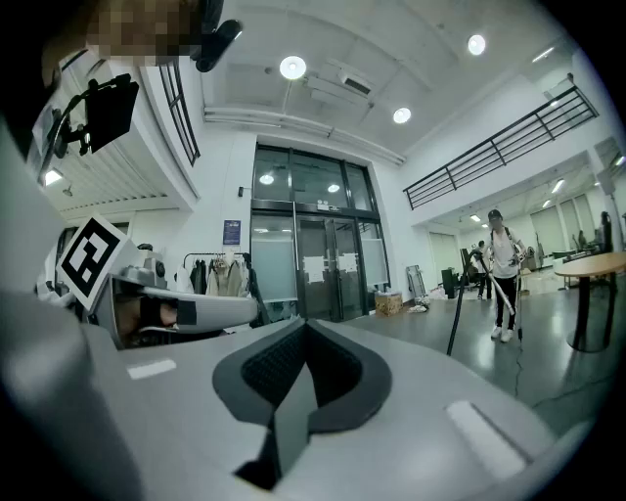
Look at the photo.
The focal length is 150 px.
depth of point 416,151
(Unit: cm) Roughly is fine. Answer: Roughly 397 cm.
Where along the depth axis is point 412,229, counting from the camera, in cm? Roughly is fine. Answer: 426 cm from the camera.
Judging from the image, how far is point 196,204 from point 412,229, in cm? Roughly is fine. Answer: They're about 576 cm apart.
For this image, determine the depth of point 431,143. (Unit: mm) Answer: Maybe 3375 mm.
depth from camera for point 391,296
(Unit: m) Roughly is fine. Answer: Roughly 3.13 m from the viewpoint.
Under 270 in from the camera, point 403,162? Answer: Yes
